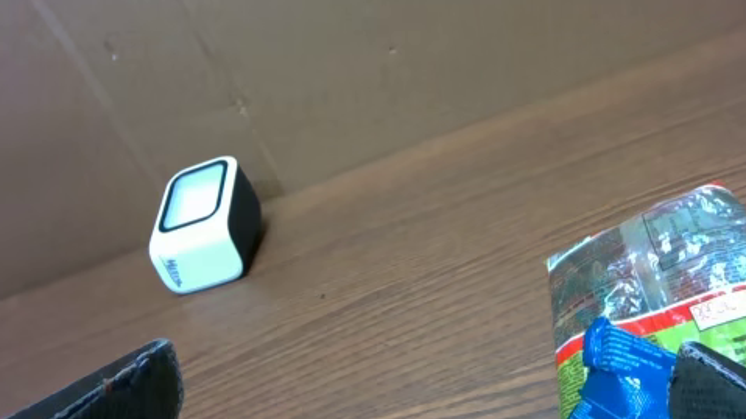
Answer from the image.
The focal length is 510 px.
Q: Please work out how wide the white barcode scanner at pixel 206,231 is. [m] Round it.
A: 0.11 meters
